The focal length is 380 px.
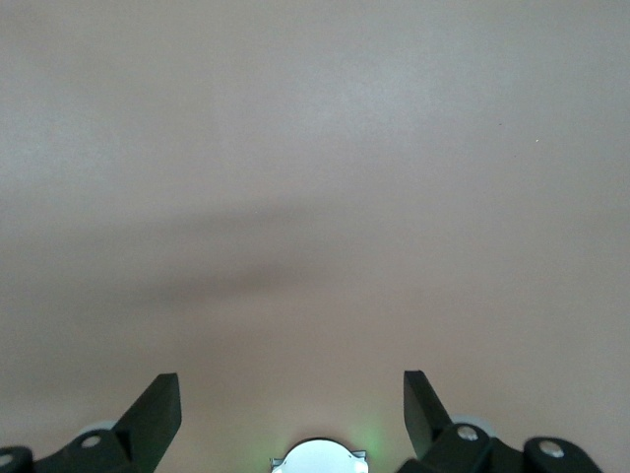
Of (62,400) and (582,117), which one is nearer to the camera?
(582,117)

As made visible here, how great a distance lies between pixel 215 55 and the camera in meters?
0.57

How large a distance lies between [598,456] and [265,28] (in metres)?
1.00

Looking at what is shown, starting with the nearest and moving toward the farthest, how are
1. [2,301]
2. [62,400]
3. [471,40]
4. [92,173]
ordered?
[471,40] < [92,173] < [2,301] < [62,400]

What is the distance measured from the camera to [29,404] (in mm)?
719

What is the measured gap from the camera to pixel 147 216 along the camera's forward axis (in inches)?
24.92

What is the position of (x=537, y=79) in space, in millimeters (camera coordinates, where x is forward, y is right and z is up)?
(581, 339, 244)

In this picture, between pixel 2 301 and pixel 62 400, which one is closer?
pixel 2 301

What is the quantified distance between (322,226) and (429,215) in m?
0.18

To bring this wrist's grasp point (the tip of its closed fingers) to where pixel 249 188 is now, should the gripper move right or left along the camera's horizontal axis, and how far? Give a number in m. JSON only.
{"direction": "left", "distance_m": 0.100}

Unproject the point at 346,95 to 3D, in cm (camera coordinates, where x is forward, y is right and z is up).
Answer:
(58.7, 4.4, 22.1)

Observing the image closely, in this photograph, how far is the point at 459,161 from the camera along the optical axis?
61.1 cm

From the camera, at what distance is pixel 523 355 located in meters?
0.69

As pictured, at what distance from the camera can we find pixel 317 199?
627mm

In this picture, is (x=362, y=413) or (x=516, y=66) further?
(x=362, y=413)

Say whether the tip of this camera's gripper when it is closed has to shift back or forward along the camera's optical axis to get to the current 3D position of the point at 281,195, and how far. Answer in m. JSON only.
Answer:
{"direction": "forward", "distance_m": 0.461}

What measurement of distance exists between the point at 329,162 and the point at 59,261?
494mm

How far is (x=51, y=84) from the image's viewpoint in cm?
58.3

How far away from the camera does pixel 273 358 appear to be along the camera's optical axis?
69.7 cm

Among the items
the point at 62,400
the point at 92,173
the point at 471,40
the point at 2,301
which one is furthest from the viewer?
the point at 62,400

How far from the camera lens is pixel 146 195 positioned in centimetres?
62.5

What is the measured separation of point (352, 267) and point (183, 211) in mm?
299

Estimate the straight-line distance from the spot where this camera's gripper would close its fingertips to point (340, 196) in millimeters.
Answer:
481

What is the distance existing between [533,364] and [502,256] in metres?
0.22

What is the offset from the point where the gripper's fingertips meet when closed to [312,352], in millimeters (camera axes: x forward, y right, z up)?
(530, 2, -148)

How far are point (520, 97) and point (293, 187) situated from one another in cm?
38.1

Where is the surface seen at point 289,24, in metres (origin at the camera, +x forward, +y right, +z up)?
(0.563, -0.041, 0.318)
